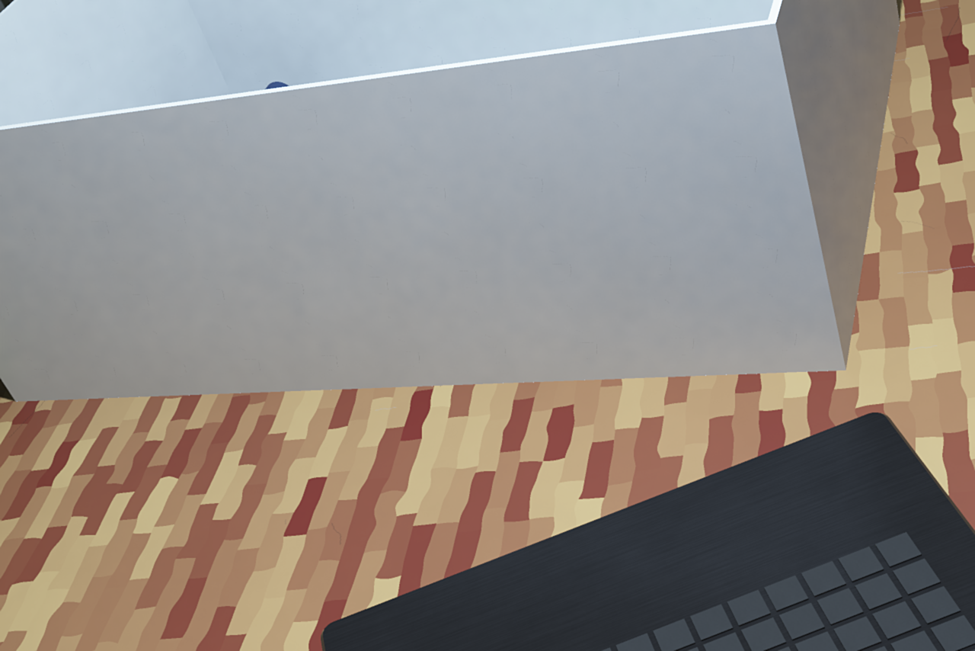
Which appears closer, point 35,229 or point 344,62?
point 35,229

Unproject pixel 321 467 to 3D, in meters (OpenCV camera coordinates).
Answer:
(-0.102, 0.087, 0.879)

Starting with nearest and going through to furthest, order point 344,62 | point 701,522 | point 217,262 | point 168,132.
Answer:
point 701,522
point 168,132
point 217,262
point 344,62

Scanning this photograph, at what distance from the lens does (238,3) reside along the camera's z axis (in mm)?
1249

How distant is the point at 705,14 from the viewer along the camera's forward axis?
1128 mm

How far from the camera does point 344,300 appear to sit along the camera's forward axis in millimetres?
883

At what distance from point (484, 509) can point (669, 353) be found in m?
0.14

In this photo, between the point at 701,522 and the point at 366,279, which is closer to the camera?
the point at 701,522

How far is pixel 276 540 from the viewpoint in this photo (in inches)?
32.97

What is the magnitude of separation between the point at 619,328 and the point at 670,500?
0.408 ft

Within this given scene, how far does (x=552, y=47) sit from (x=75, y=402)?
1.577 ft

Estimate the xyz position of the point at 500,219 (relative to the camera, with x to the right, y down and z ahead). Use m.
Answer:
(0.008, -0.059, 0.805)

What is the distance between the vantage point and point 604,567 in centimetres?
72.6

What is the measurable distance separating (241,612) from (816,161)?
40.0 cm

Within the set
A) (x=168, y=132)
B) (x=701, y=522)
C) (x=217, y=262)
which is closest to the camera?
(x=701, y=522)

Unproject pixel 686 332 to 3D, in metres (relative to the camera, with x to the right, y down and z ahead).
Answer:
(0.114, 0.004, 0.820)

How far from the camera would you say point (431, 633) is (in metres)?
0.73

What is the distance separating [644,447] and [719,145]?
179 millimetres

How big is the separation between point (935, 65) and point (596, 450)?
1.392 feet

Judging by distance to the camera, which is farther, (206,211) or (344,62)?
(344,62)

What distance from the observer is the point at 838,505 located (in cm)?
71.1

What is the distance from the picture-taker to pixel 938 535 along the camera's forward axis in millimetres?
677

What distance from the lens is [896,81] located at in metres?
1.03
